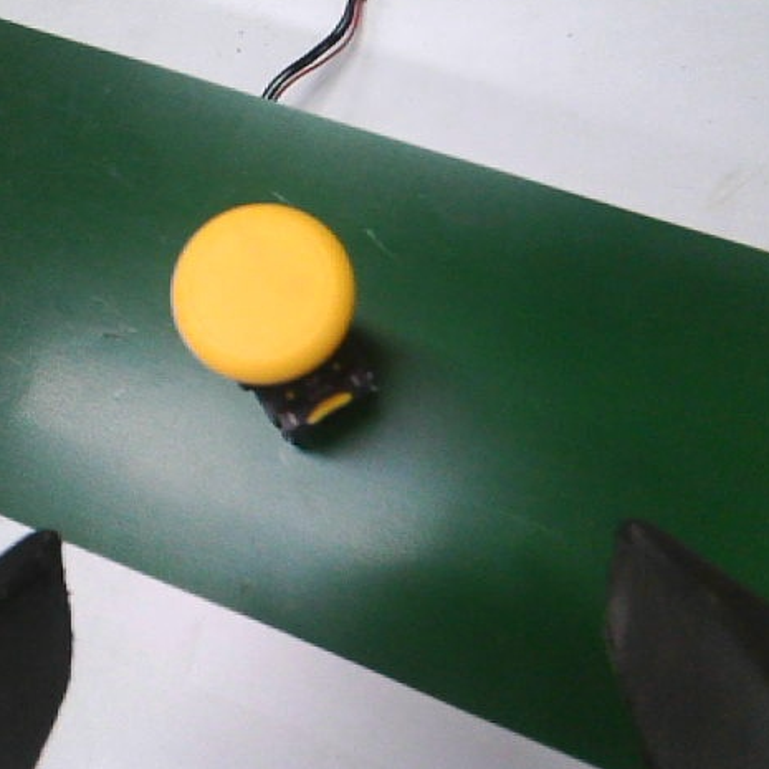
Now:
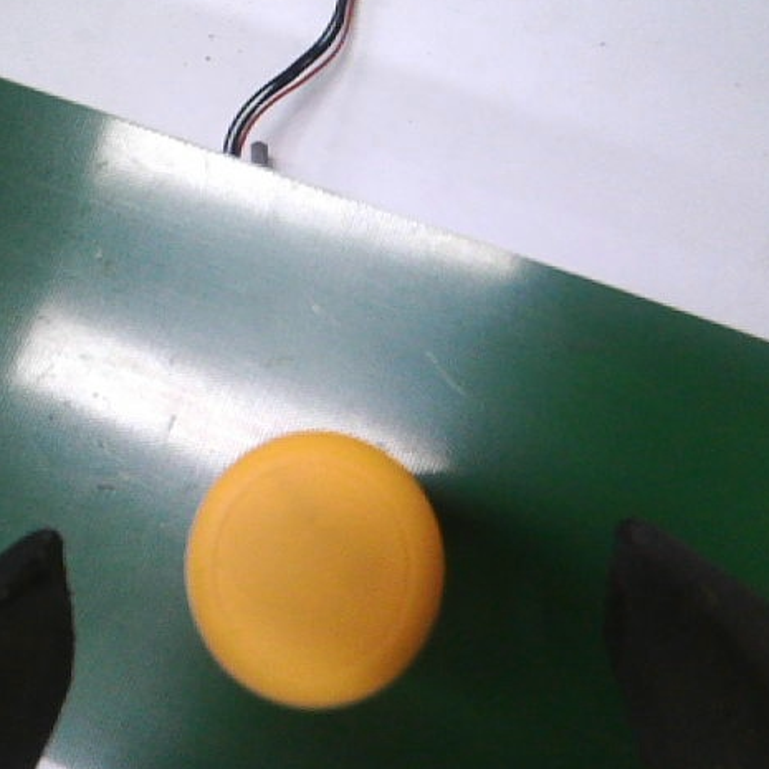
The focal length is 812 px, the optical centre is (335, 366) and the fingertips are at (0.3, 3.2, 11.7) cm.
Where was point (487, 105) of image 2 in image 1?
[474, 85]
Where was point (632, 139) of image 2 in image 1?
[597, 110]
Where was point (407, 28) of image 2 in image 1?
[406, 25]
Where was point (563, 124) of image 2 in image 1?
[538, 100]
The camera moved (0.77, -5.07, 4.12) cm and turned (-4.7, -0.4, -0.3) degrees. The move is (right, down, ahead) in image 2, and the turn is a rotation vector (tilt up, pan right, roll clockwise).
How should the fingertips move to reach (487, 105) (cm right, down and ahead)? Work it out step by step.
In image 1: (474, 85)
Lens distortion: small
Corrected for the turn = (474, 85) rotated by (4.7, 0.4, 0.3) degrees = (486, 8)
Disparity in y = 8 − 105 = -97 px
Pixels from centre = 8 − 366 = -358 px
Depth = (focal length × move down − pixels from centre × move ahead) ÷ disparity = (812 × (-5.07) − (-358) × 4.12) ÷ (-97) = (-4116.84 − (-1474.96)) ÷ (-97) = -2641.88 ÷ (-97) = 27.2 cm
Right of the camera = (x − centre x) × depth ÷ focal length = (487 − 335) × 27.2 ÷ 812 = 5.1 cm
Down from the camera = (y − centre y) × depth ÷ focal length = (105 − 366) × 27.2 ÷ 812 = -8.7 cm
From the fingertips = (right, down, depth) − fingertips = (5.1, -8.7, 27.2) − (0.3, 3.2, 11.7) = (4.8, -11.9, 15.5) cm
Between the fingers? no
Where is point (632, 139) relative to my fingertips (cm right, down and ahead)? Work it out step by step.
In image 1: (597, 110)
Lens distortion: small
Corrected for the turn = (597, 110) rotated by (4.7, 0.4, 0.3) degrees = (613, 35)
Disparity in y = 35 − 139 = -104 px
Pixels from centre = 35 − 366 = -331 px
Depth = (focal length × move down − pixels from centre × move ahead) ÷ disparity = (812 × (-5.07) − (-331) × 4.12) ÷ (-104) = (-4116.84 − (-1363.72)) ÷ (-104) = -2753.12 ÷ (-104) = 26.5 cm
Right of the camera = (x − centre x) × depth ÷ focal length = (632 − 335) × 26.5 ÷ 812 = 9.7 cm
Down from the camera = (y − centre y) × depth ÷ focal length = (139 − 366) × 26.5 ÷ 812 = -7.4 cm
From the fingertips = (right, down, depth) − fingertips = (9.7, -7.4, 26.5) − (0.3, 3.2, 11.7) = (9.4, -10.6, 14.8) cm
Between the fingers? no
